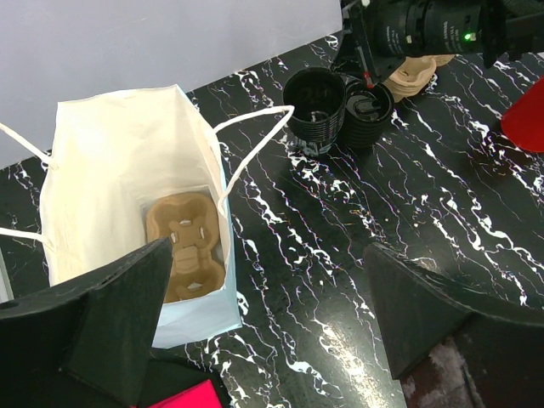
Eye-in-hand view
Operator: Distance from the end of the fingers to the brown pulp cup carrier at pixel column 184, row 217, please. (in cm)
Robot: 40.6 cm
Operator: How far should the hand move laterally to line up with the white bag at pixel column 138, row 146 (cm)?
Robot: 15.6 cm left
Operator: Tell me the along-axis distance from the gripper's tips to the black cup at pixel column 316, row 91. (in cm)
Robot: 38.2 cm
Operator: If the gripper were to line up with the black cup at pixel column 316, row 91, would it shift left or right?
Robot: Right
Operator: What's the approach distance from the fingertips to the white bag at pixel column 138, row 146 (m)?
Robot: 0.219 m
